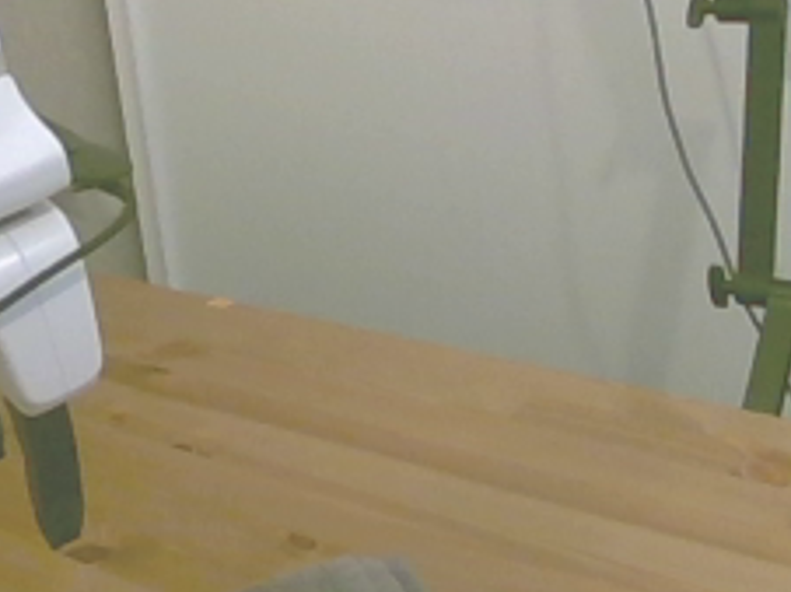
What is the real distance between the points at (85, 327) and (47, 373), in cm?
2.3
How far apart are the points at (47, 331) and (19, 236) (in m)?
0.039
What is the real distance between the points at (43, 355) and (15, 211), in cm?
5.8
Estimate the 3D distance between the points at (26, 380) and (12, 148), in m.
0.091
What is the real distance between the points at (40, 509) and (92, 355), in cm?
10.6
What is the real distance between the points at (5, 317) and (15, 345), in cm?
1.3
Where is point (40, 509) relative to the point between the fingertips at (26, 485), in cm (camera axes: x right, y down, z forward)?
1.3, -0.3, -5.1
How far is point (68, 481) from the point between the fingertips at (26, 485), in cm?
5.8
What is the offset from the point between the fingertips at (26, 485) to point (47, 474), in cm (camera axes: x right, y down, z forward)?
1.7, -2.1, -5.9
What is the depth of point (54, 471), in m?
0.613
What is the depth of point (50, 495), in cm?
61.7
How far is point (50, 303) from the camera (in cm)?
54.3
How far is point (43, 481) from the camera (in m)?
0.612
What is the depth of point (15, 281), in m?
0.535
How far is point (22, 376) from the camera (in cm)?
54.2
